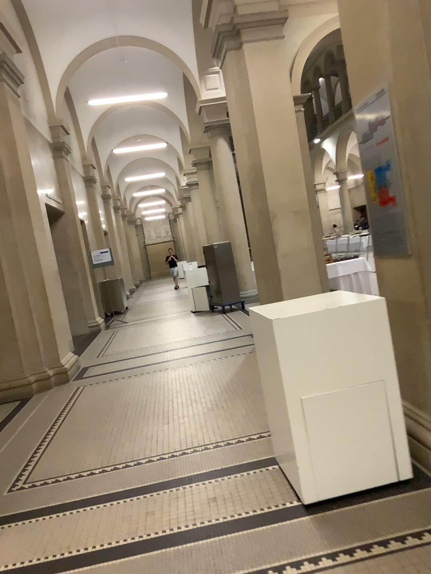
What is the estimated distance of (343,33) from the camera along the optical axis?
2.68m

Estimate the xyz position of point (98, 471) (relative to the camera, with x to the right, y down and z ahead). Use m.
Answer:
(-0.82, 1.29, 3.31)

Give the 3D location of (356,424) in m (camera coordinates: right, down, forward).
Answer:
(0.73, 0.72, 2.46)

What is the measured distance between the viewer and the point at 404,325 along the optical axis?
109 inches

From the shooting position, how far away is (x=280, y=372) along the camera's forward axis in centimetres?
243

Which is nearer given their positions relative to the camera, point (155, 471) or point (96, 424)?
point (155, 471)

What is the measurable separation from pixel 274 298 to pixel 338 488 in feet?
4.02

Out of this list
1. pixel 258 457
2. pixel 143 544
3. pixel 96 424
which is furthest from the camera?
pixel 96 424

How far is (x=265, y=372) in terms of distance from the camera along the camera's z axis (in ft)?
8.91

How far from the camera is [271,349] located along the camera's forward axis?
8.23 feet

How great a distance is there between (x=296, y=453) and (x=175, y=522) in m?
0.74

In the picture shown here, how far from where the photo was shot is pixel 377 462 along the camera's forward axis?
2490 mm

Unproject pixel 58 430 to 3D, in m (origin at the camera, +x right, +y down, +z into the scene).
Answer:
(-1.42, 1.31, 4.31)

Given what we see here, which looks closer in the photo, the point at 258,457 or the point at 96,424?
the point at 258,457

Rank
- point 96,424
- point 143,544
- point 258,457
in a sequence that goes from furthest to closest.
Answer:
point 96,424 > point 258,457 > point 143,544

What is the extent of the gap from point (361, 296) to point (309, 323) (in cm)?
34

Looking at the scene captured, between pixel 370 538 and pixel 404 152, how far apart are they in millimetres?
1859

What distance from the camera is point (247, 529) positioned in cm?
236

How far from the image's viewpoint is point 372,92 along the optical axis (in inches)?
103

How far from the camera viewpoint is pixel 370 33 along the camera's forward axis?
2.52m

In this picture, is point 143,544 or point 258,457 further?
point 258,457

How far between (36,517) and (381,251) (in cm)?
256

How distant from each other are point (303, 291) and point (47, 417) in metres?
3.06
